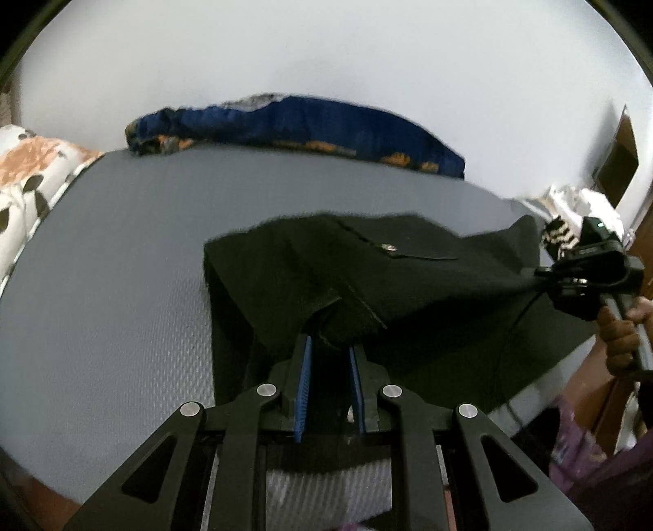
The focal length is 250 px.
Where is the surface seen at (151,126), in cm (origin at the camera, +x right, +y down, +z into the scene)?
(-35.7, -29.7, 34.6)

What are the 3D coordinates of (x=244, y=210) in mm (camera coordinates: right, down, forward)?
(-113, -85, 320)

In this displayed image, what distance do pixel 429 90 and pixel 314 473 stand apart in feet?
2.483

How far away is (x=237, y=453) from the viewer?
0.046 meters

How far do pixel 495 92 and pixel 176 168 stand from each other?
848 mm

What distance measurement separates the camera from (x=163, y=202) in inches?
11.53

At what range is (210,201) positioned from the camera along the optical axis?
31.7 cm

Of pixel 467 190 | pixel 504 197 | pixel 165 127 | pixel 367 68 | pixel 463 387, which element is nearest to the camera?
pixel 463 387

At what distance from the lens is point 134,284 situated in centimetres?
20.4

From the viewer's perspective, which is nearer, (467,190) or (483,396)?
(483,396)

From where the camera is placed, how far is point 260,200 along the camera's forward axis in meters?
0.342

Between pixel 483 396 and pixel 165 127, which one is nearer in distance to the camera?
pixel 483 396

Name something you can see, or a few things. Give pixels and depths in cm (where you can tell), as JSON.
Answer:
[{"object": "small metal button", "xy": [387, 246]}, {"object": "grey textured mattress", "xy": [122, 253], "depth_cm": 22.1}, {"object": "black pants", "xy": [367, 269]}, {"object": "plain pale wall", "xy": [326, 53]}, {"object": "white floral pillow", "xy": [29, 179]}]

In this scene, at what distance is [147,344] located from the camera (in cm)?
17.3

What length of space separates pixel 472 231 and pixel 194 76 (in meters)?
0.695

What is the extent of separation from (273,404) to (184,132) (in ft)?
1.736

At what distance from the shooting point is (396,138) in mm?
509

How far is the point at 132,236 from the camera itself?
0.242 meters
